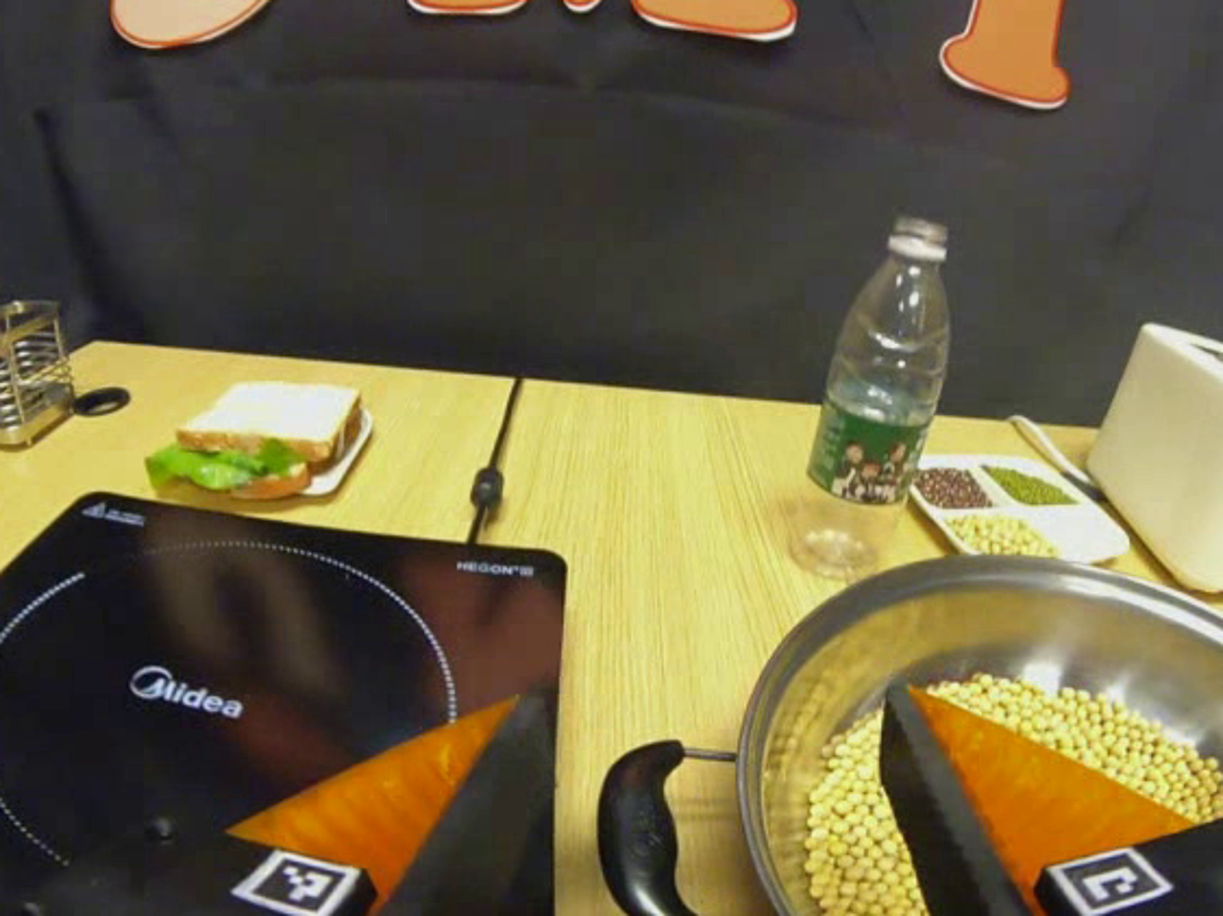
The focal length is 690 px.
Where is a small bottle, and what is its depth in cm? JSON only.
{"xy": [888, 362], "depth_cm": 34.6}
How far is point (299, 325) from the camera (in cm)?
62.6
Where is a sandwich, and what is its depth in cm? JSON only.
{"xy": [270, 434], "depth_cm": 37.5}
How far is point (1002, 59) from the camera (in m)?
0.532
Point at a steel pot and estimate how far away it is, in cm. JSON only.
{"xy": [1034, 619], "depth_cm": 28.7}
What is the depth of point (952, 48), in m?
0.531
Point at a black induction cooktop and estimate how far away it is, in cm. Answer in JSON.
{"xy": [192, 655], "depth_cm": 19.6}
